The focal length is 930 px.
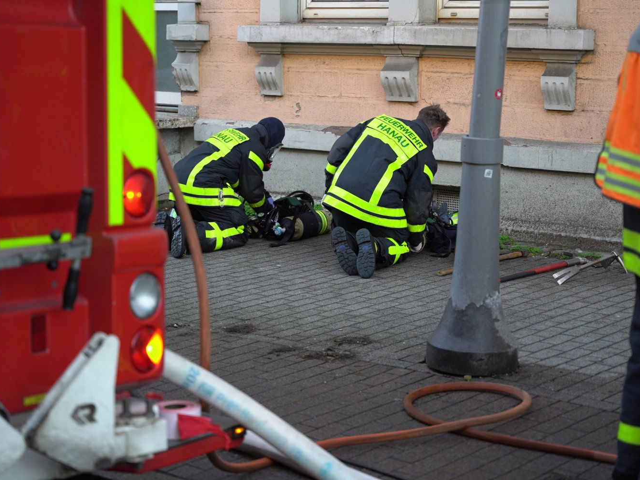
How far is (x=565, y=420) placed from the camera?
4369mm

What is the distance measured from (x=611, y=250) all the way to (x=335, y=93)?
3393mm

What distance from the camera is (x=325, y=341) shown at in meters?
5.73

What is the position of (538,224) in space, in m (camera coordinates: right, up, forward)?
(2.07, 0.15, 8.72)

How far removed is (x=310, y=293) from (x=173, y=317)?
44.9 inches

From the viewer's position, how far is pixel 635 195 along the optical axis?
3161mm

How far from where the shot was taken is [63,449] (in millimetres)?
2597

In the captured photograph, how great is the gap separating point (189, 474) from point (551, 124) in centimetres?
580

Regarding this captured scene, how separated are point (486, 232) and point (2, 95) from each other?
10.2ft

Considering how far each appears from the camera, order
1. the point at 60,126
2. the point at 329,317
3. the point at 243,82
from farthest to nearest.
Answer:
the point at 243,82 > the point at 329,317 > the point at 60,126

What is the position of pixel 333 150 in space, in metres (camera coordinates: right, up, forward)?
(0.12, 0.80, 8.25)

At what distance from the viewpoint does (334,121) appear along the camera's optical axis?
998 centimetres

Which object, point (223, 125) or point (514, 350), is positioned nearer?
point (514, 350)

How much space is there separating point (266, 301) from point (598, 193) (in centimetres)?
335

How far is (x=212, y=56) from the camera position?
35.8 feet

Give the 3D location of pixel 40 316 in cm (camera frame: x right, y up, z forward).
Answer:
(-82, -22, 272)

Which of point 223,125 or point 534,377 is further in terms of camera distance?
point 223,125

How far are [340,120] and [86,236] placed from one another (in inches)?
289

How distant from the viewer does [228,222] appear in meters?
8.74

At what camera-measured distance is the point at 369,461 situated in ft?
12.9

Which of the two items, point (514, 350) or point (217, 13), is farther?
point (217, 13)

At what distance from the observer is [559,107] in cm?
841

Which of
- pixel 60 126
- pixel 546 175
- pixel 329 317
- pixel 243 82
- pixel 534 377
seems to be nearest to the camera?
pixel 60 126
